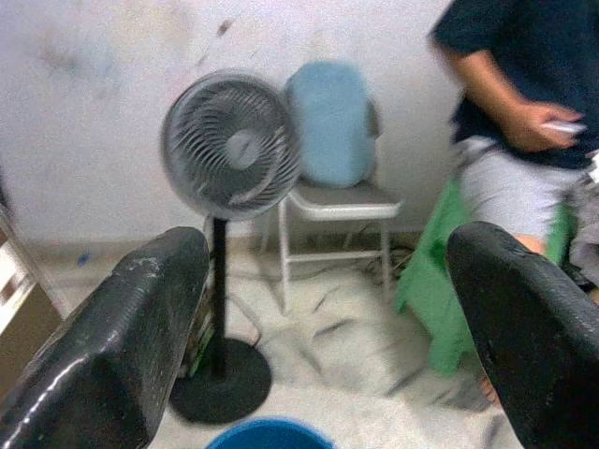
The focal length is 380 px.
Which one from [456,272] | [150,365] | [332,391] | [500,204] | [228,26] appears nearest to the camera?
[150,365]

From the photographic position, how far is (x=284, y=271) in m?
1.270

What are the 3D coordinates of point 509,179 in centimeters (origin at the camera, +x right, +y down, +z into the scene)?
(46.9, -10.2, 85.7)

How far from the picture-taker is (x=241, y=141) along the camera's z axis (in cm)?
66.5

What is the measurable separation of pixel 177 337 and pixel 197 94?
0.597 meters

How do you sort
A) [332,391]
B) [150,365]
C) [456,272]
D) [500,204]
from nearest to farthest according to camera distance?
[150,365]
[456,272]
[500,204]
[332,391]

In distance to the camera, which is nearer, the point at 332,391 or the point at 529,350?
the point at 529,350

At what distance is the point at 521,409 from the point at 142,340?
7.0cm

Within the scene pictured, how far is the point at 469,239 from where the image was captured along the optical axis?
0.090 meters

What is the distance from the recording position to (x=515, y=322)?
0.073m

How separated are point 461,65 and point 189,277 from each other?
101.4cm

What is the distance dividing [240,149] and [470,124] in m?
0.632

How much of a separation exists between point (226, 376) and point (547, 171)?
3.058 ft

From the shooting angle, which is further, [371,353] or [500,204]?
[371,353]

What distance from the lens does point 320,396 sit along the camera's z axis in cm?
99.8

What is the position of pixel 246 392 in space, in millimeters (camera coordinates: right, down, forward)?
(-137, 422, 958)

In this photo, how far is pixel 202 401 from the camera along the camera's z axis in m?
0.923

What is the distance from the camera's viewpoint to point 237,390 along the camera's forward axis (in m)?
0.961

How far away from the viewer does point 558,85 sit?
86.5cm

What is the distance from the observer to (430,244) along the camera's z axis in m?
1.181

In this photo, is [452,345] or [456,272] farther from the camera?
[452,345]

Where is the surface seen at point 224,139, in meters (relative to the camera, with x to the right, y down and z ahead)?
(-0.132, -0.145, 0.655)

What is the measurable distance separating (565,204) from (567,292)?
112.6 cm
